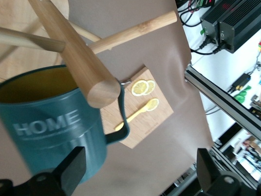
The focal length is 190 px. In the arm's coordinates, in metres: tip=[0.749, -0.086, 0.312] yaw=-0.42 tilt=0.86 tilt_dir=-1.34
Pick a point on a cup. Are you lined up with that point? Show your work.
Cup: at (50, 119)
Going straight down, the gripper lands at: (50, 30)
Offset right in the image ≈ -0.049 m
Offset up in the image ≈ 0.047 m (measured in the arm's xy plane; from this camera angle, the point appears below the landing spot)
Image right, in the arm's axes = (cos(yaw), sin(yaw)) = (cos(-0.42), sin(-0.42)) = (0.913, -0.408)
Image up, in the arm's axes = (-sin(yaw), cos(yaw)) = (0.408, 0.913)
Move = offset right × image right + offset up × image up = -0.049 × (0.913, -0.408) + 0.047 × (0.408, 0.913) = (-0.026, 0.063) m
New position = tip + move = (0.749, -0.086) + (-0.026, 0.063) = (0.723, -0.023) m
Distance to move = √((-0.026)² + 0.063²) = 0.068 m
Lined up (within 0.02 m)? 0.068 ≥ 0.02, so no
